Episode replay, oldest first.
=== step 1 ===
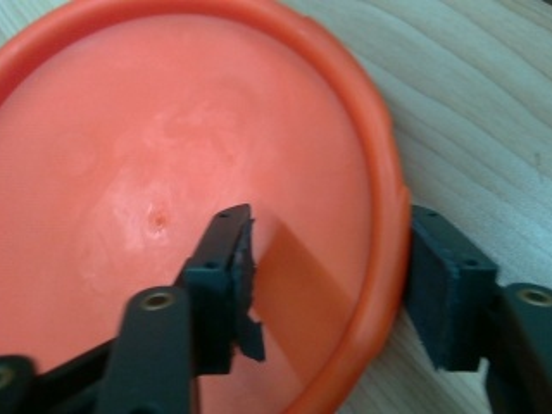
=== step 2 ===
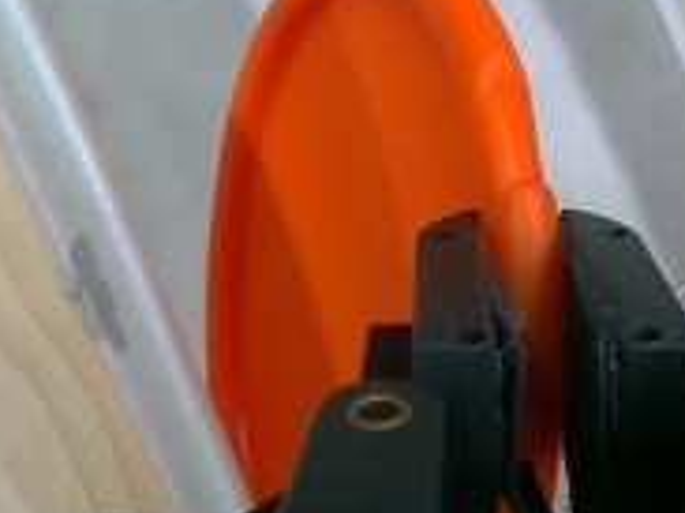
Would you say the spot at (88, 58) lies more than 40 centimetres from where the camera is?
no
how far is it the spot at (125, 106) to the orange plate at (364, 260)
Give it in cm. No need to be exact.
16 centimetres
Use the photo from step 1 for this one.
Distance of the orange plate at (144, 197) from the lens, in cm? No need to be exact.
10 centimetres
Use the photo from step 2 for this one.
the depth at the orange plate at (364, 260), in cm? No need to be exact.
18 centimetres
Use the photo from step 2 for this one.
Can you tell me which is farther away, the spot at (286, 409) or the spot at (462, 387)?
the spot at (286, 409)
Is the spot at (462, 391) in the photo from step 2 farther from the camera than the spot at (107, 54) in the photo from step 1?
no
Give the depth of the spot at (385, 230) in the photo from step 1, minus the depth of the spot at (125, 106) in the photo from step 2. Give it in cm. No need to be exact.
-22 centimetres
